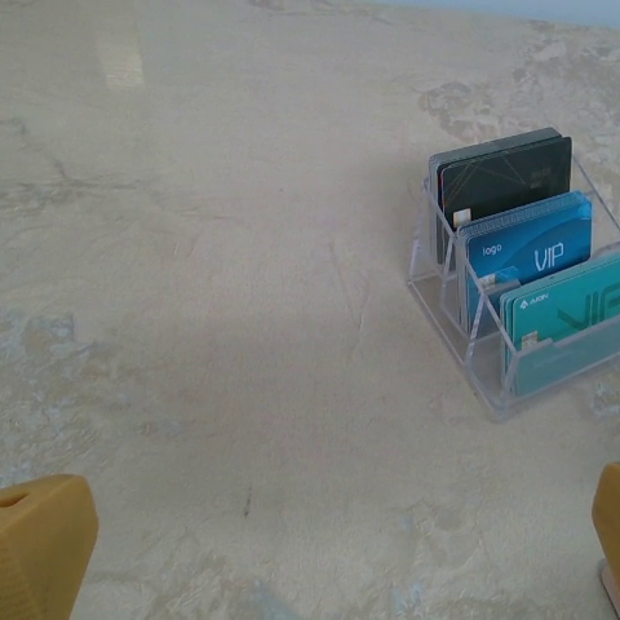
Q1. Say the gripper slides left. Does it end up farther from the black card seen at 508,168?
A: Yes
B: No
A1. A

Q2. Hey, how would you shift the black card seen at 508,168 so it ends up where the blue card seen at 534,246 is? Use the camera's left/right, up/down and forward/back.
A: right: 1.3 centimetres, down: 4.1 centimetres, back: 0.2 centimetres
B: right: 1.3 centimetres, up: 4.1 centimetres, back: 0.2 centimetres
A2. A

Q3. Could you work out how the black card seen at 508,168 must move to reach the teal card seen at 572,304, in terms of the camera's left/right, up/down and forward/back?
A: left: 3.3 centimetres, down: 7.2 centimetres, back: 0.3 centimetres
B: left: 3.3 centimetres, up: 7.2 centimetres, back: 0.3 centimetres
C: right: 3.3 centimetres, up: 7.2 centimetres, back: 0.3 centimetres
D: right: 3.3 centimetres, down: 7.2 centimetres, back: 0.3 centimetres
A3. D

